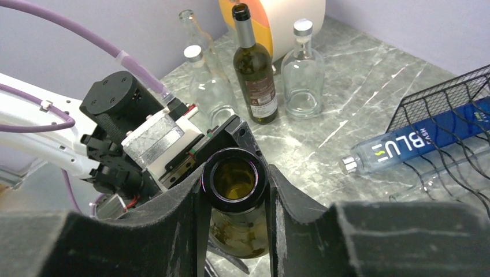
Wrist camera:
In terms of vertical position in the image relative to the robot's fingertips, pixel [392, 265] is further down.
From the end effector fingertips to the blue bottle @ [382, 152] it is 39.3 centimetres.
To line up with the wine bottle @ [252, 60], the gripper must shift right.
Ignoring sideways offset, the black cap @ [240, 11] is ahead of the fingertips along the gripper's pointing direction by 32.2 centimetres.
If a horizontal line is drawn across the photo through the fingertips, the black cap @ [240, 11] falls above it.
